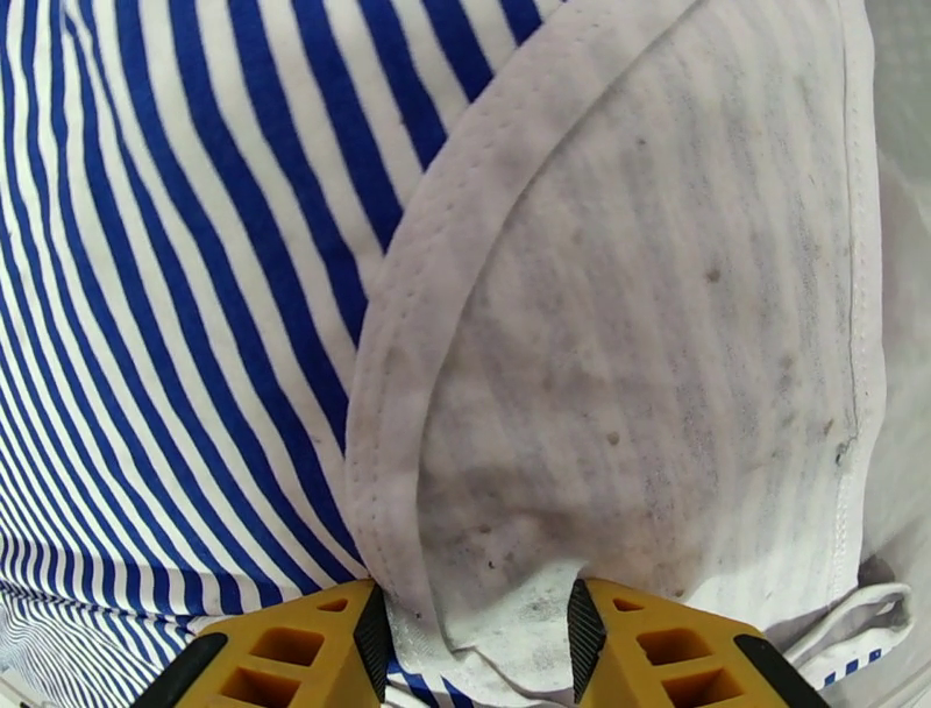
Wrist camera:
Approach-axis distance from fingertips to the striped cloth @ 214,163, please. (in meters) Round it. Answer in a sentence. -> I'd say 0.01 m.
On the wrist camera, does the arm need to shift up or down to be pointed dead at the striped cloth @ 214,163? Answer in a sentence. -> Go up to aim at the striped cloth @ 214,163.
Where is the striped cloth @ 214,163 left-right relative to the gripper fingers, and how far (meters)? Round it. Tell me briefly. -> Approximately 0.04 m to the left.
